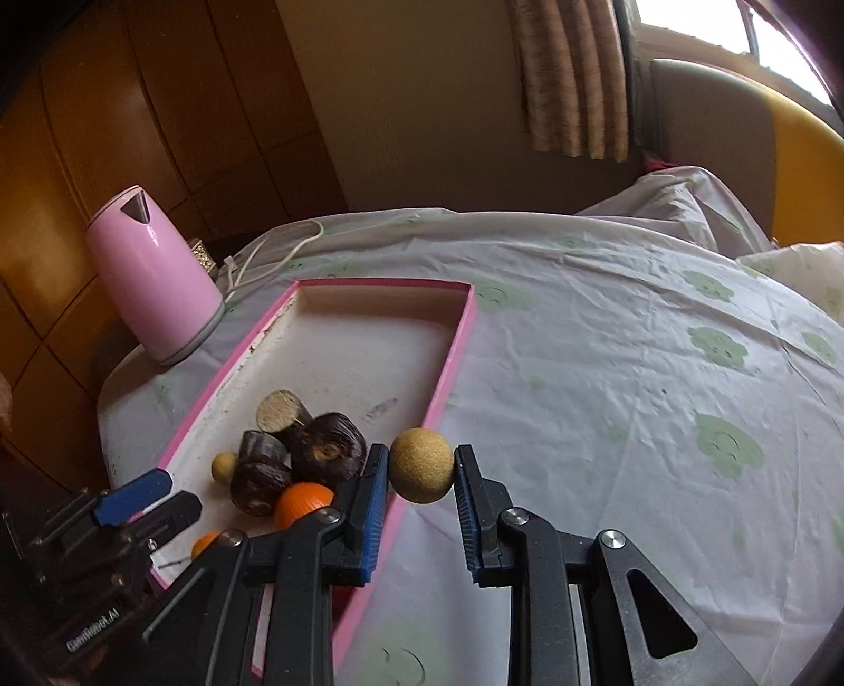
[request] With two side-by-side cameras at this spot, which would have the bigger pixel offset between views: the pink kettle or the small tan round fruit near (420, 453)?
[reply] the small tan round fruit
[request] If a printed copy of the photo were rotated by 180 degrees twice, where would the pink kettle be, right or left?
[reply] left
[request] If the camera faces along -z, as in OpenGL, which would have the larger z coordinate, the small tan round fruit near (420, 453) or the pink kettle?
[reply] the small tan round fruit
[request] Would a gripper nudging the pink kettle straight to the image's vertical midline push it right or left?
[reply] right
